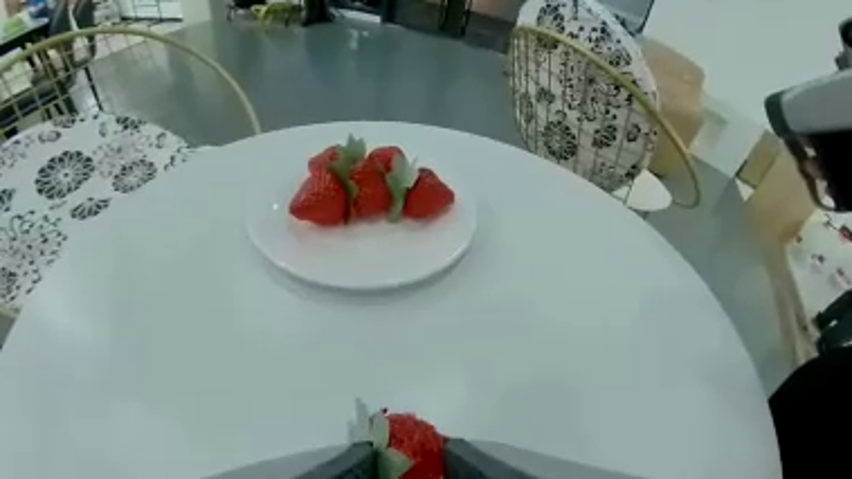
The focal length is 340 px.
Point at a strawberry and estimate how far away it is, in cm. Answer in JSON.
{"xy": [320, 203], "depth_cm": 19.5}
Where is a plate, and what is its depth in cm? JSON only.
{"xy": [365, 255], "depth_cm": 19.4}
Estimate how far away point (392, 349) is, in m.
0.17
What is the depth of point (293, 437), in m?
0.14
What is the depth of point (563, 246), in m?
0.23
